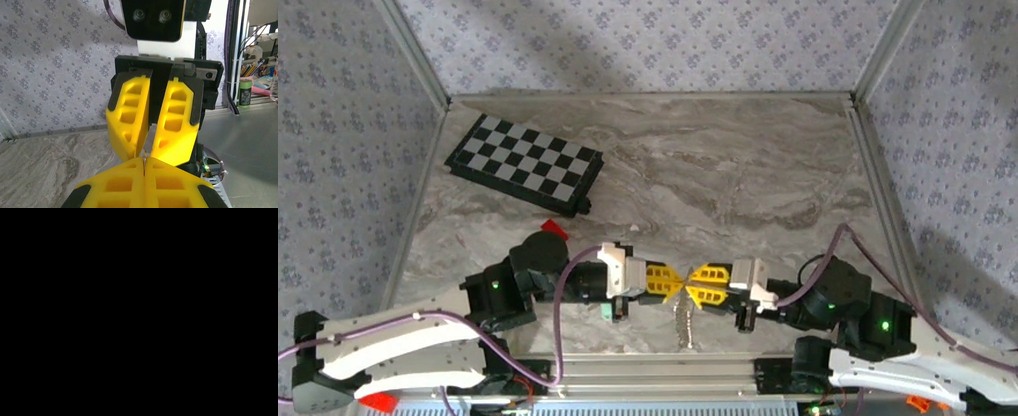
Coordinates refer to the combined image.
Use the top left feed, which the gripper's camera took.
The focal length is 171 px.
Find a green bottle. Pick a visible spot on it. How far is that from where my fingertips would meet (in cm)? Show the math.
Where the fingertips would meet: pixel (143, 168), depth ≈ 9.3 cm
Green bottle: pixel (246, 92), depth ≈ 65.8 cm
Ahead = object depth - fingertip depth = 65.8 - 9.3 = 56.5 cm
Right of the fingertips ≈ 40.9 cm
Down from the fingertips ≈ -8.3 cm
Straight-line distance = √(ahead² + right² + down²) = √(56.5² + 40.9² + (-8.3)²) = 70.2 cm
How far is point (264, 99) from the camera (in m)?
0.713
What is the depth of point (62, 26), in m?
0.594
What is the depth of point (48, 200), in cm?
46.8
